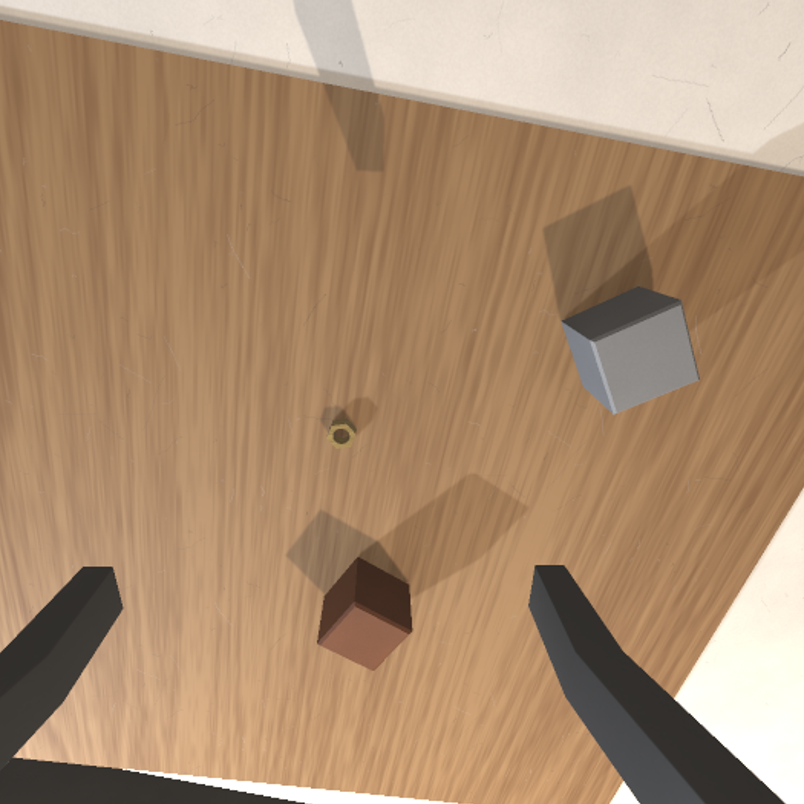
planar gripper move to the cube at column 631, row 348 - 8.7cm right / 4.2cm up
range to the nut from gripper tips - 7.9cm
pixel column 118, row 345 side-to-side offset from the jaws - 7.9cm left
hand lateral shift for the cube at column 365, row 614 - 0.7cm right
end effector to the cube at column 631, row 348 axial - 5.1cm
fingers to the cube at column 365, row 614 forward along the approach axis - 5.5cm
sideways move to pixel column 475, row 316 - 4.6cm right
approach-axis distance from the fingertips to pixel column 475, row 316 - 7.9cm
